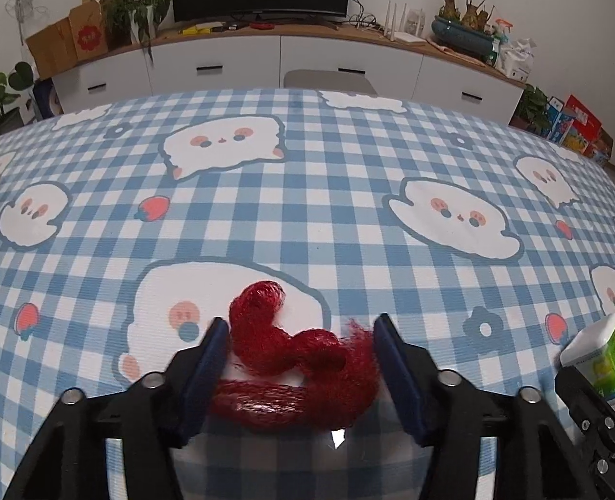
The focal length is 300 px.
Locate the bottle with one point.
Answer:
(601, 359)

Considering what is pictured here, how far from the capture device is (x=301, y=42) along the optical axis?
92.2 cm

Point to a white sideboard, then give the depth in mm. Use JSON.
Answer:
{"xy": [216, 66], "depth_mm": 980}

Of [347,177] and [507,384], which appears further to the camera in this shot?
[347,177]

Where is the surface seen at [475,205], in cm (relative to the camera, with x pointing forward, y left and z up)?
(20.1, -13.0, 3.4)

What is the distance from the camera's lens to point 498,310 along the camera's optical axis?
14.9cm

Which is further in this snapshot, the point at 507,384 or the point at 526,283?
the point at 526,283

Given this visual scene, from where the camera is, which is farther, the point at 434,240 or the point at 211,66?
the point at 211,66

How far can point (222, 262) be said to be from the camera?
0.15 metres

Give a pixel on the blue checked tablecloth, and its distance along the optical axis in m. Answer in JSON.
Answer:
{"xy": [303, 186], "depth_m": 0.194}

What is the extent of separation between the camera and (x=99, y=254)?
0.494 feet

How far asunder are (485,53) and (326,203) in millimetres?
1417

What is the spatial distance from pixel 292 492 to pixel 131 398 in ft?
0.26

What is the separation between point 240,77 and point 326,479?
1.26m

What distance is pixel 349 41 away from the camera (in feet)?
3.01

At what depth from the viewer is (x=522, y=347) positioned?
135mm

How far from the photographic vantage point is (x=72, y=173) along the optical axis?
0.19m

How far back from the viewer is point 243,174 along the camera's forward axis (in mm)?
198

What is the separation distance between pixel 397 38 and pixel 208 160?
3.778ft

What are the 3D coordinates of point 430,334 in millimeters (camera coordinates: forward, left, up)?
(139, -63, -43)
